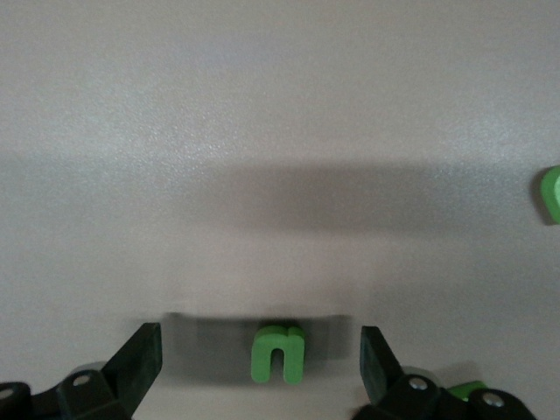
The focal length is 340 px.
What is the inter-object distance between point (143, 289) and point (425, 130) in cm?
14.5

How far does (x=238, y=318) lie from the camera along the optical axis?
15.7 cm

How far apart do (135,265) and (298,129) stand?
96mm

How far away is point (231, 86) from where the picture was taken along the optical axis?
0.473 feet

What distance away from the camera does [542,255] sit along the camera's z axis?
5.98 inches

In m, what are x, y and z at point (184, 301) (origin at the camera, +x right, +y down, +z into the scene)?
(-0.046, 0.041, 0.157)

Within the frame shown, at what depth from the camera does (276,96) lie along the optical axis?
145 mm

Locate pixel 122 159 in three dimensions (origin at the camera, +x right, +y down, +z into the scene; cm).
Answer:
(-7.1, -2.4, 14.8)

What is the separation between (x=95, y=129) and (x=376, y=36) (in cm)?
12.7

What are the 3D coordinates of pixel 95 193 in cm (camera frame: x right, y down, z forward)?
(-8.3, -0.9, 15.0)

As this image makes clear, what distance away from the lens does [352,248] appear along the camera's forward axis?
6.01 inches

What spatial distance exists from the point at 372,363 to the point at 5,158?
0.583ft

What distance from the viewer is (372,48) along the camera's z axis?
0.142 metres

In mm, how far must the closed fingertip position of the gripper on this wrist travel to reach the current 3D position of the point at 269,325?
13

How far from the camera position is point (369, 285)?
0.507 feet

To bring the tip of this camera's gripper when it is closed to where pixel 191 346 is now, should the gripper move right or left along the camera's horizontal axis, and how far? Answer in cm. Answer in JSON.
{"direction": "left", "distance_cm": 3.3}

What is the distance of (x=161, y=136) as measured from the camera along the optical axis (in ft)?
0.482

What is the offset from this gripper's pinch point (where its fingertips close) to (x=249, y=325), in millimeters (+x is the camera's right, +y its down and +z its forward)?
(-5, -10, -6)

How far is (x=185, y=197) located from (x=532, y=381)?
0.602 feet

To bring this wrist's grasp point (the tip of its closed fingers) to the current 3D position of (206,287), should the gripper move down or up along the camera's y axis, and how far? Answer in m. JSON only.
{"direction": "up", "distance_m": 0.028}

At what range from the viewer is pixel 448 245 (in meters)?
0.152

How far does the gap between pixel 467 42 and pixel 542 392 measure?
16.4 cm
